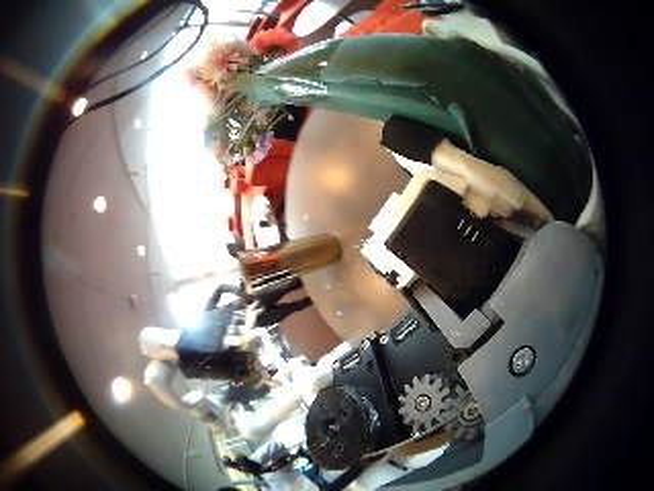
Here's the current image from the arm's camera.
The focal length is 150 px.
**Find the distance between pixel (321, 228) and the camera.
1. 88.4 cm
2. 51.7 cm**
2

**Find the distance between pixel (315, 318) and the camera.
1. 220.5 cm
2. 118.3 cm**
1

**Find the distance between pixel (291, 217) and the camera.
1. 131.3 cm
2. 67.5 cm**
2

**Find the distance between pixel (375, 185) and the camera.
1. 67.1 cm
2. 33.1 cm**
2

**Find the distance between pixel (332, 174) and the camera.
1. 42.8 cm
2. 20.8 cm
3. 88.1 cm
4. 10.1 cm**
1

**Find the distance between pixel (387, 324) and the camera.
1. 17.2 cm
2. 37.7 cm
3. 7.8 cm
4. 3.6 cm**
2

